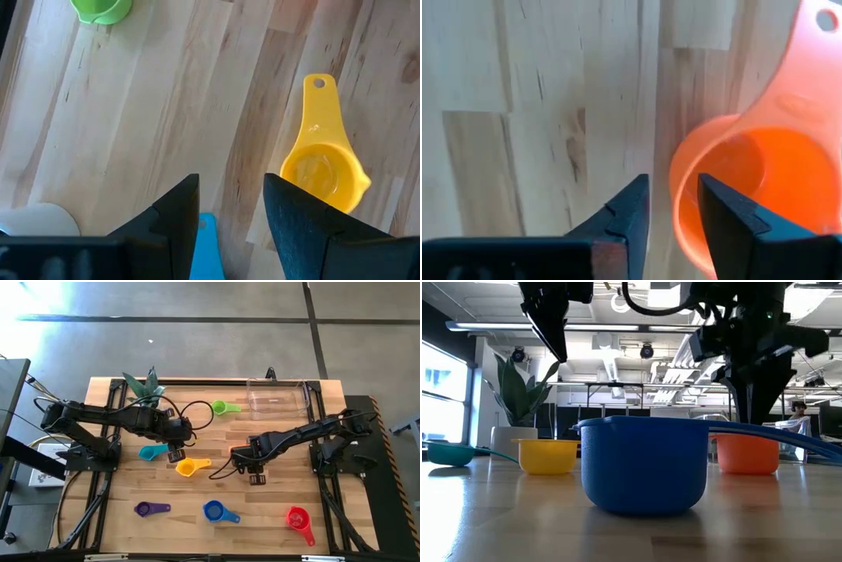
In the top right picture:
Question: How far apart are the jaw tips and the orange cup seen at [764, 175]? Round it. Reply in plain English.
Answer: Distance from the fingertips to the orange cup seen at [764, 175]: 4 inches.

